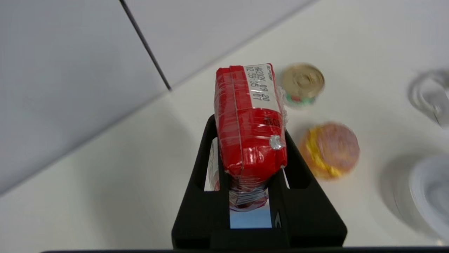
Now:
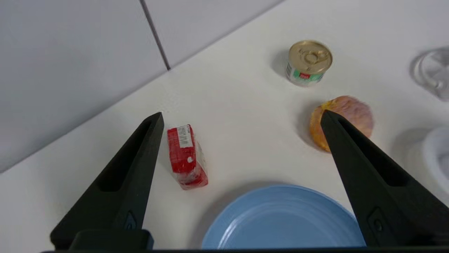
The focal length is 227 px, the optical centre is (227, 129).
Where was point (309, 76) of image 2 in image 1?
[300, 99]
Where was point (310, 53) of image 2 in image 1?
[303, 76]
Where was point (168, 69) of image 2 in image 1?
[169, 89]
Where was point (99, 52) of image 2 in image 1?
[102, 78]
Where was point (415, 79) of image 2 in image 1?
[414, 103]
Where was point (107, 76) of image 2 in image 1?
[110, 98]
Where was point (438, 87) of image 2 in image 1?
[437, 112]
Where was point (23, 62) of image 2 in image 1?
[34, 91]
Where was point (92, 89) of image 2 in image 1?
[96, 111]
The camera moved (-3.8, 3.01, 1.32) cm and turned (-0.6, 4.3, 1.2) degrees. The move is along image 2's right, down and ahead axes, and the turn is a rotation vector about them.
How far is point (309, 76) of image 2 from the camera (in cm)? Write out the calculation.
In image 1: (300, 99)
Lens distortion: small
With the camera's turn undone = (300, 99) rotated by (0.6, -4.3, -1.2) degrees = (281, 96)
Parallax in x = 281 - 309 = -28 px
Pixels from centre = 281 - 227 = 54 px
Depth = (focal length × move right - pixels from centre × move ahead) / parallax = (227 × (-3.8) - 54 × 1.32) / (-28) = (-862.6 - 71.28) / (-28) = -933.88 / (-28) = 33.4 cm
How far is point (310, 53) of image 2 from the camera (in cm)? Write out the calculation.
In image 1: (303, 76)
Lens distortion: small
With the camera's turn undone = (303, 76) rotated by (0.6, -4.3, -1.2) degrees = (284, 73)
Parallax in x = 284 - 310 = -26 px
Pixels from centre = 284 - 227 = 57 px
Depth = (focal length × move right - pixels from centre × move ahead) / parallax = (227 × (-3.8) - 57 × 1.32) / (-26) = (-862.6 - 75.24) / (-26) = -937.84 / (-26) = 36.1 cm
